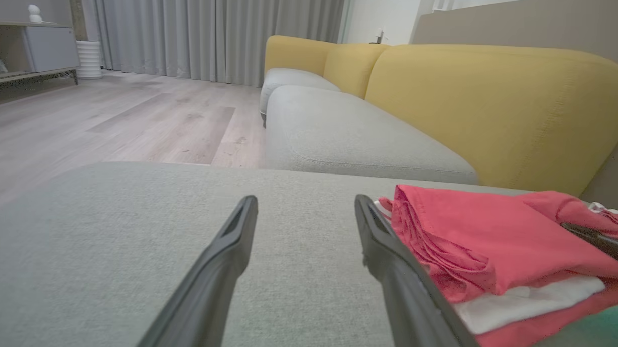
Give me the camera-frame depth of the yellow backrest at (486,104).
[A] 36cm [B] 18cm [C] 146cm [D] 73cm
D
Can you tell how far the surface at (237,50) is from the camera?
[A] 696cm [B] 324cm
B
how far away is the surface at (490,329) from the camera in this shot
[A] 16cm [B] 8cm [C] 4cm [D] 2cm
A
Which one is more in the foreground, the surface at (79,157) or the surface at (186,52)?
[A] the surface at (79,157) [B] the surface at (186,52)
A
